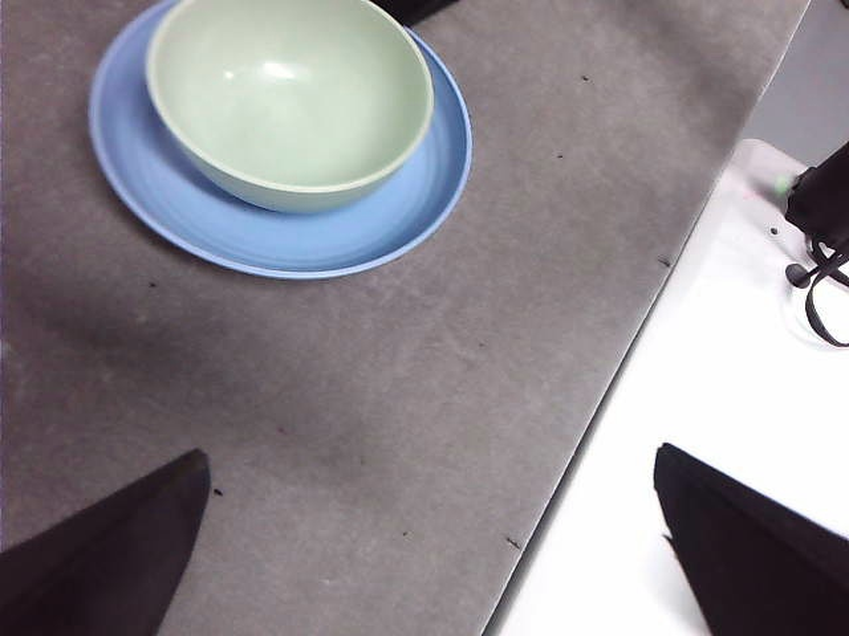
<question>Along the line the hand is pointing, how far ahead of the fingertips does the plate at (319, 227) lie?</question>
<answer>260mm</answer>
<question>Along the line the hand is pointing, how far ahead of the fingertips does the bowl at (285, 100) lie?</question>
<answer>306mm</answer>
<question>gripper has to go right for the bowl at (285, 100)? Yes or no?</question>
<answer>no</answer>
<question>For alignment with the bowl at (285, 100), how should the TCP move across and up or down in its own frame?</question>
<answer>left by 96mm, then up by 67mm</answer>
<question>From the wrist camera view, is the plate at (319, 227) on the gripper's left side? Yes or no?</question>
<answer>yes</answer>
